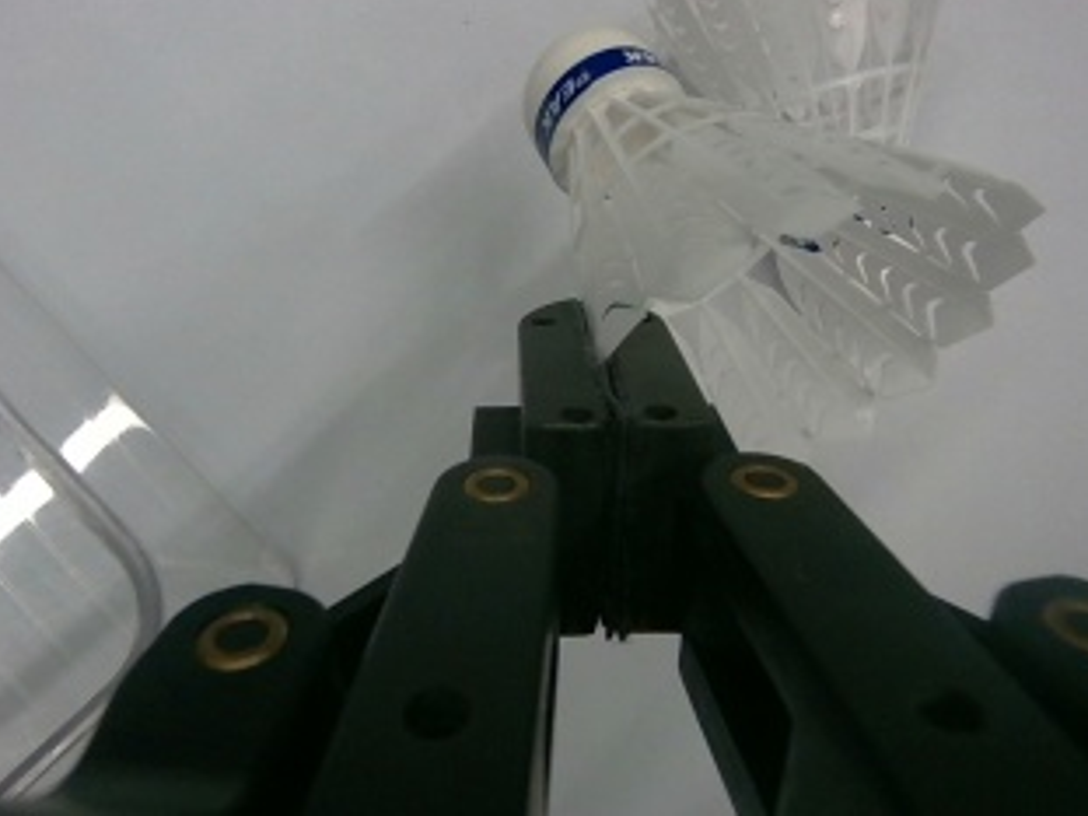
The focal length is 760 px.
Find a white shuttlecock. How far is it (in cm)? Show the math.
Position in the image: (802, 47)
Edges: (673, 59), (921, 59)
Span in pixels = 921 − 673 = 248 px
True span ≈ 4.6 cm
Distance from the camera = focal length × true span / span in pixels = 760 × 4.6 / 248 = 14.1 cm
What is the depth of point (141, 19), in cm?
17.8
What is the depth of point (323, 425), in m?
0.162
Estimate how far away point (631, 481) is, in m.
0.087
